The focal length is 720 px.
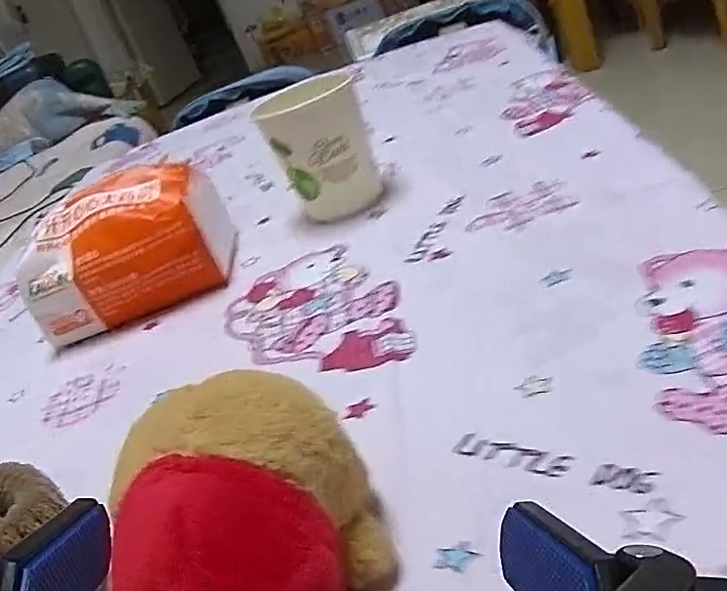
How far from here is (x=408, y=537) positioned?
0.20 m

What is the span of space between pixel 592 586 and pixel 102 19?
405.0cm

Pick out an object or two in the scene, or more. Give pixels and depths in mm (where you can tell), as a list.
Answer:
- red strawberry hat (233, 549)
- pink cartoon tablecloth (545, 344): 250 mm

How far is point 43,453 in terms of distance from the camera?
0.30m

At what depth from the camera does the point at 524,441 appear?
21.3cm

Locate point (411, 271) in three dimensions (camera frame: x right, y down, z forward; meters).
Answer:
(0.022, -0.011, 0.331)

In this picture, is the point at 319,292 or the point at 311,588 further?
the point at 319,292

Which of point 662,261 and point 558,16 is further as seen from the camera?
point 558,16

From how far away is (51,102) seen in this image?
161.8 cm

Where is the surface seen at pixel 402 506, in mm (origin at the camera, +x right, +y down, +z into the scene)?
(12, 61, 207)

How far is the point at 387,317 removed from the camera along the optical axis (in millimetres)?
303

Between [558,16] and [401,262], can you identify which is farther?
[558,16]

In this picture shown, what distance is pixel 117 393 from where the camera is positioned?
12.91 inches

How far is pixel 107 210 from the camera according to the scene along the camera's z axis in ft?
1.27

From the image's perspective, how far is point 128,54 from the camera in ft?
12.21

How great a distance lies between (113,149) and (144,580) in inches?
57.22

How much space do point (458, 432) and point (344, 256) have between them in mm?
162

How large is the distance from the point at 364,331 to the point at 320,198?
14.6 cm
